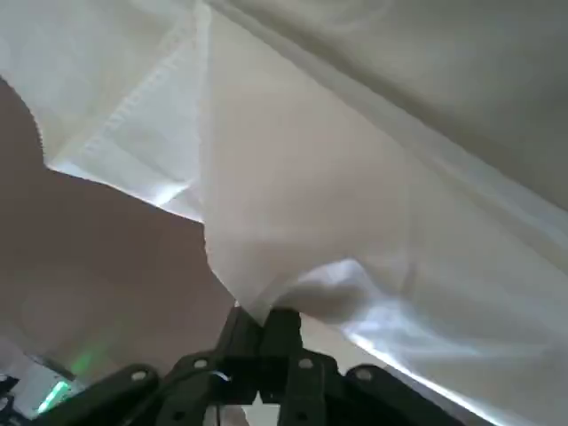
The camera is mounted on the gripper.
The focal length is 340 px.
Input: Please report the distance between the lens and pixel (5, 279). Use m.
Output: I'd estimate 0.615 meters.
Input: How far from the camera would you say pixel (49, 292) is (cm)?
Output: 57.4 centimeters from the camera.
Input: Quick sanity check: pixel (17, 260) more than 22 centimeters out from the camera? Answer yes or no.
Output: yes
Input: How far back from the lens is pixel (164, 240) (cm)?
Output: Close to 34.6 centimeters.
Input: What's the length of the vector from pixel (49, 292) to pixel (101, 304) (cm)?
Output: Estimated: 13.2 centimeters.
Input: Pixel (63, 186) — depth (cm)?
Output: About 35.8 centimeters from the camera.
